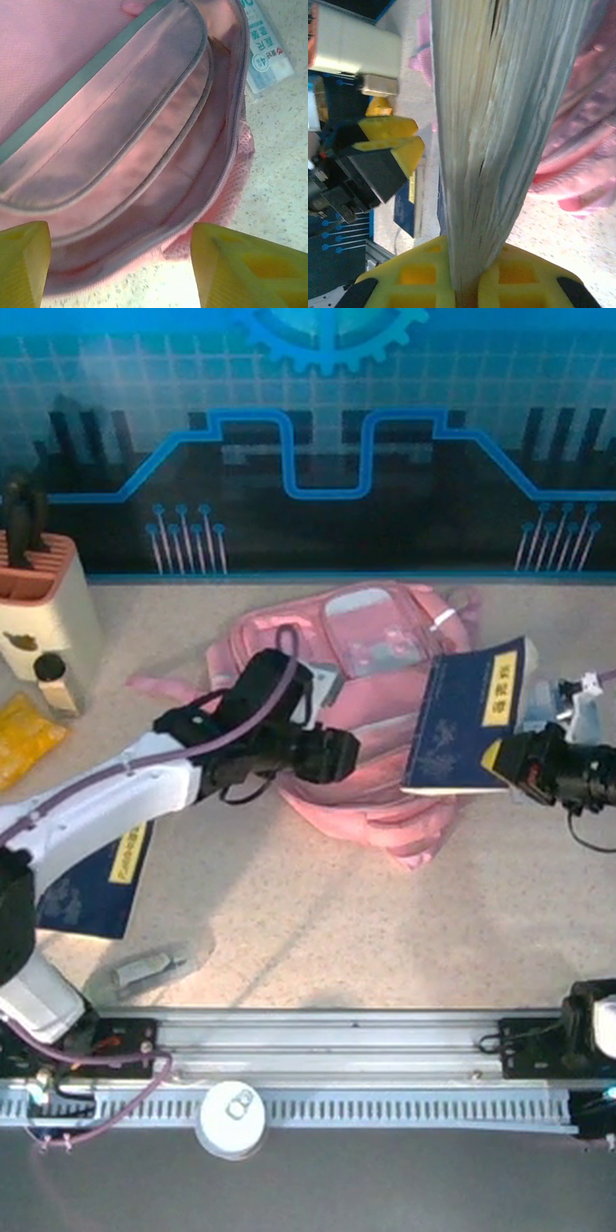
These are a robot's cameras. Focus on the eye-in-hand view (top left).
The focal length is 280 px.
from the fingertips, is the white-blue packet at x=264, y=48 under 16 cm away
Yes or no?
No.
